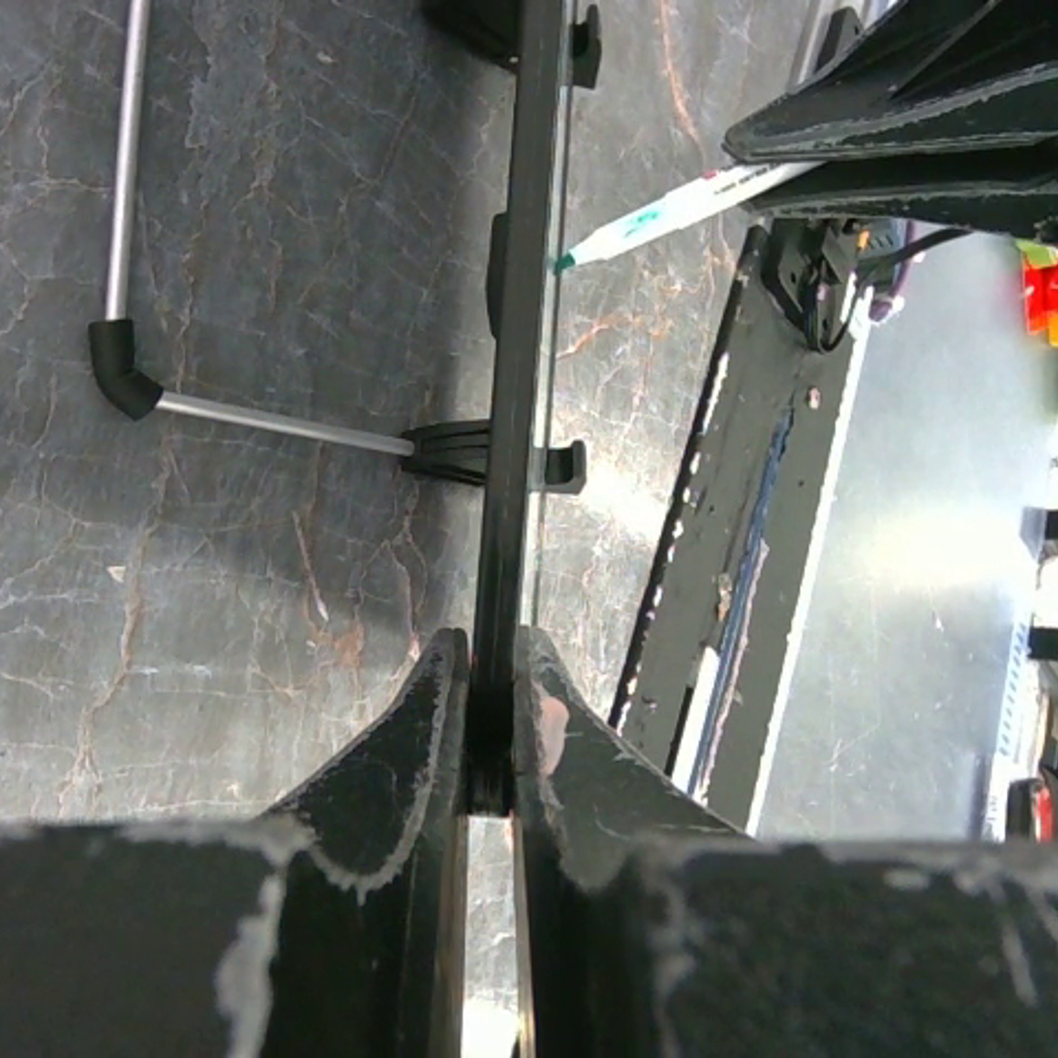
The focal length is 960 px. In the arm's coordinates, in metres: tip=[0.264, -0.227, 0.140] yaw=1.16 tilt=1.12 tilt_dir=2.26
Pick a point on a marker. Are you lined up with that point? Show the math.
Marker: pixel (724, 188)
Spot straight below the gripper: (133, 624)
Error right in the picture: about 0.109 m
Error up in the picture: about 0.113 m
Picture right, in the arm's axes = (cos(yaw), sin(yaw)) = (cos(1.16), sin(1.16)) = (0.399, 0.917)
Picture up, in the arm's axes = (-sin(yaw), cos(yaw)) = (-0.917, 0.399)
Move = error right * picture right + error up * picture up = 0.109 * (0.399, 0.917) + 0.113 * (-0.917, 0.399) = (-0.060, 0.145) m
Target = tip + move = (0.264, -0.227) + (-0.060, 0.145) = (0.204, -0.082) m
Length of the move = sqrt((-0.060)^2 + 0.145^2) = 0.157 m
Lined up (within 0.02 m)? 0.157 >= 0.02, so no
